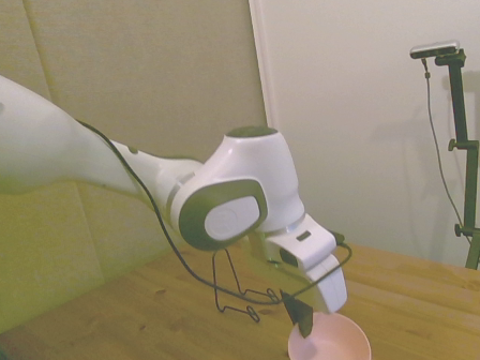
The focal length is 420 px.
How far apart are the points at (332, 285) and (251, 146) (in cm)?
21.2
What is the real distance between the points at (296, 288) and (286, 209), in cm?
12.6
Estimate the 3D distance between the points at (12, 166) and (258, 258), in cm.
36.6
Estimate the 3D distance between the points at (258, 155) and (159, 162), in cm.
14.8
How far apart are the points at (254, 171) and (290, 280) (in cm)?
18.1
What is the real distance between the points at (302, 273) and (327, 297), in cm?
4.7
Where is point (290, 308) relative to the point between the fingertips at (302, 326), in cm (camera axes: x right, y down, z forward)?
-1.8, -3.6, -2.1
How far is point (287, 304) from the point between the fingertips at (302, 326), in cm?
5.0
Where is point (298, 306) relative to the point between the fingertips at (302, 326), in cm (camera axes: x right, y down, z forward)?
-0.7, -4.4, -4.1
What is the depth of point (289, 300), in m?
0.647
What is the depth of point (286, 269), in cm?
59.8
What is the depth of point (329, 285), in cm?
55.0
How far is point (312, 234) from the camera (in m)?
0.555
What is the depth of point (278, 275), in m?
0.626
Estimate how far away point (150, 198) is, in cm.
56.9
